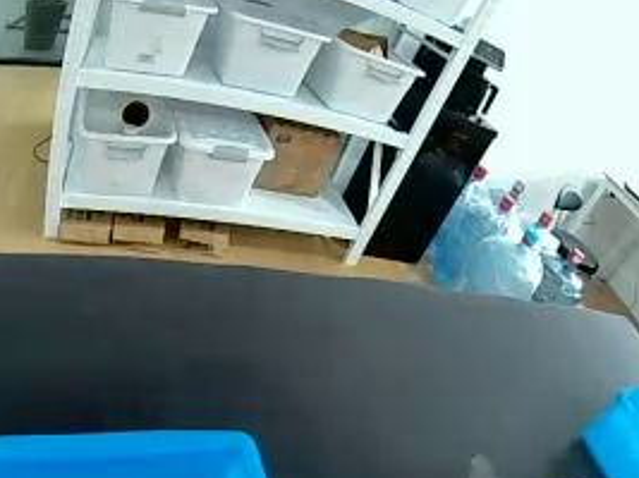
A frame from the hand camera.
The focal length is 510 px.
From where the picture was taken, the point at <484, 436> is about 0.406 m away.
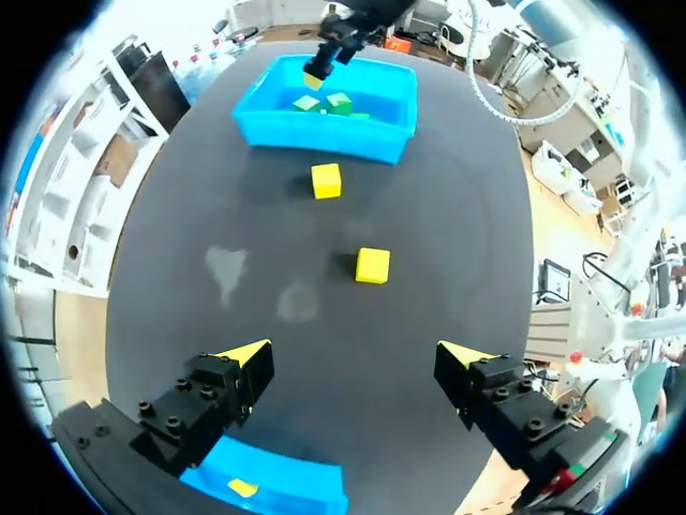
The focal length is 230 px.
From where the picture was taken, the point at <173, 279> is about 0.232 m away.
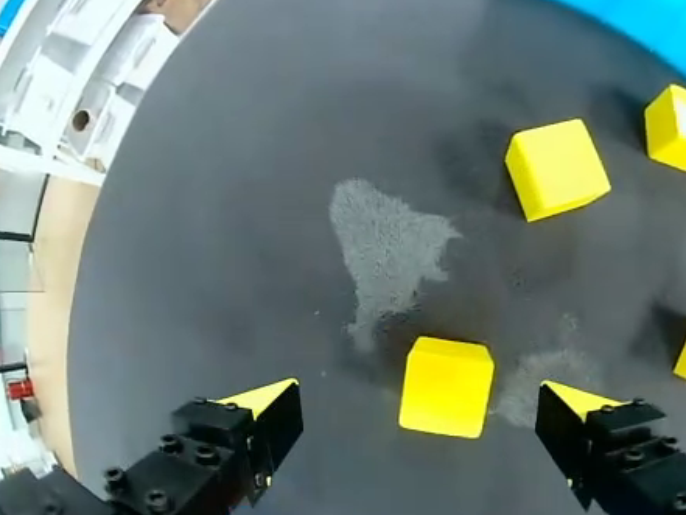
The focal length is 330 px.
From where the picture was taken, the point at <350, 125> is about 0.153 m away.
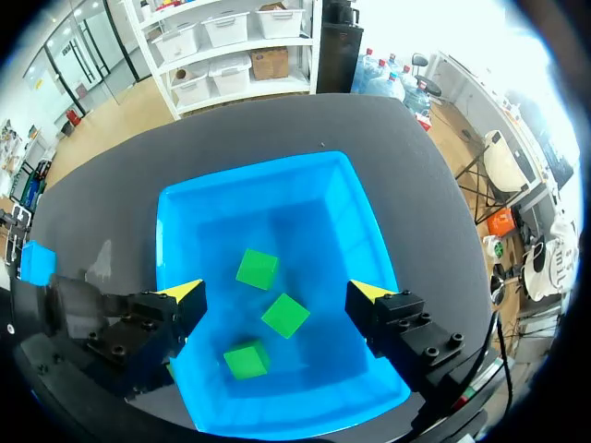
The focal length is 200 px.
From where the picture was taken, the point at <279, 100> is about 0.300 m away.
